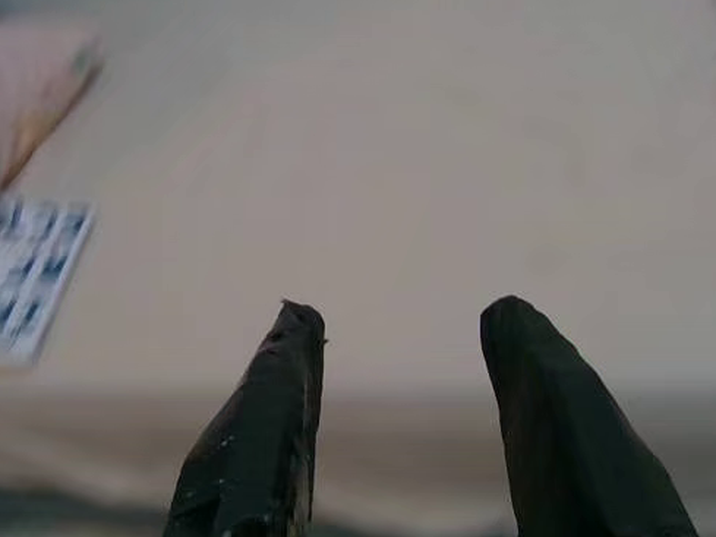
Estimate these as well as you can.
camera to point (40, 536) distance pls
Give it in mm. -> 895mm from the camera.
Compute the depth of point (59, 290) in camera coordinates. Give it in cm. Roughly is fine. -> Point (59, 290) sits about 61cm away.
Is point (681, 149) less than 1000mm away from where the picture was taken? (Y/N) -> Y
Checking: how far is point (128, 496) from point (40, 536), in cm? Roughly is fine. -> Estimated: 42cm.
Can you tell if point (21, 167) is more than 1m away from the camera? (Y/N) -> N
